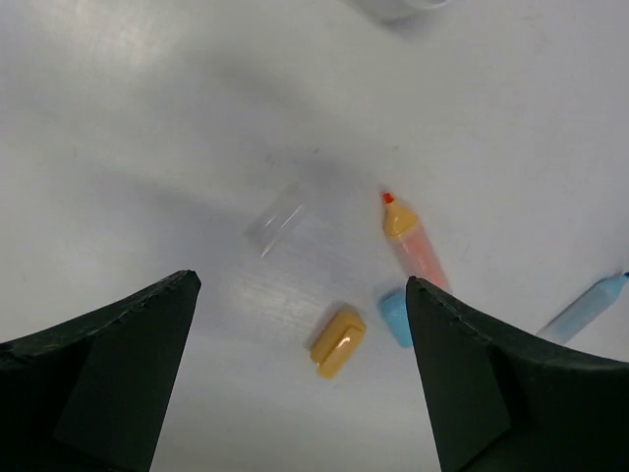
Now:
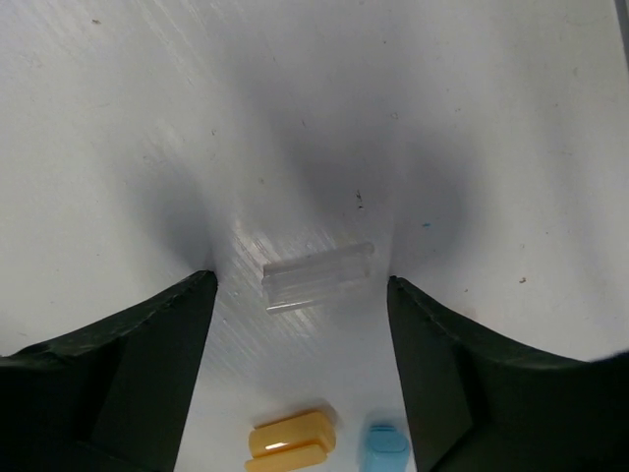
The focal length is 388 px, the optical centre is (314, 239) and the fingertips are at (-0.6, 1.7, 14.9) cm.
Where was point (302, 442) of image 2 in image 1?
[340, 335]
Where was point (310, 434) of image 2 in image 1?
[342, 326]
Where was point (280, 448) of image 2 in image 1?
[332, 348]
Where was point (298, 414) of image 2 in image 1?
[329, 322]
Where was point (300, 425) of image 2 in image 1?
[334, 327]
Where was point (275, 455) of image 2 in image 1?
[331, 354]
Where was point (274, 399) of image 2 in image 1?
[308, 323]
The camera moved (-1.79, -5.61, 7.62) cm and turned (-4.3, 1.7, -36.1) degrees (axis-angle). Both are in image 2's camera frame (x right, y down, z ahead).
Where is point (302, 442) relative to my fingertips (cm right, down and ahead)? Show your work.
Match in image 1: (340, 335)
Lens distortion: small
Without the rotation = (340, 335) rotated by (4.3, -1.7, 36.1) degrees = (277, 300)
Shift in y = 300 − 442 = -142 px
Pixels from centre = 300 − 239 = 61 px
Depth = (focal length × move down − pixels from centre × move ahead) ÷ shift = (388 × (-5.61) − 61 × 7.62) ÷ (-142) = (-2176.68 − 464.82) ÷ (-142) = -2641.5 ÷ (-142) = 18.6 cm
Right of the camera ≈ -0.6 cm
Down from the camera ≈ 9.9 cm
Offset = (right, down, depth) − fingertips = (-0.6, 9.9, 18.6) − (-0.6, 1.7, 14.9) = (0.0, 8.2, 3.7) cm
Would closing now pinch that exact spot? no
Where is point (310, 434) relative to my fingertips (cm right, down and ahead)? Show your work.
Match in image 1: (342, 326)
Lens distortion: small
Without the rotation = (342, 326) rotated by (4.3, -1.7, 36.1) degrees = (284, 294)
Shift in y = 294 − 434 = -140 px
Pixels from centre = 294 − 239 = 55 px
Depth = (focal length × move down − pixels from centre × move ahead) ÷ shift = (388 × (-5.61) − 55 × 7.62) ÷ (-140) = (-2176.68 − 419.1) ÷ (-140) = -2595.78 ÷ (-140) = 18.5 cm
Right of the camera = (x − centre x) × depth ÷ focal length = (310 − 314) × 18.5 ÷ 388 = -0.2 cm
Down from the camera = (y − centre y) × depth ÷ focal length = (434 − 239) × 18.5 ÷ 388 = 9.3 cm
Offset = (right, down, depth) − fingertips = (-0.2, 9.3, 18.5) − (-0.6, 1.7, 14.9) = (0.4, 7.6, 3.6) cm
Would closing now pinch that exact spot? no
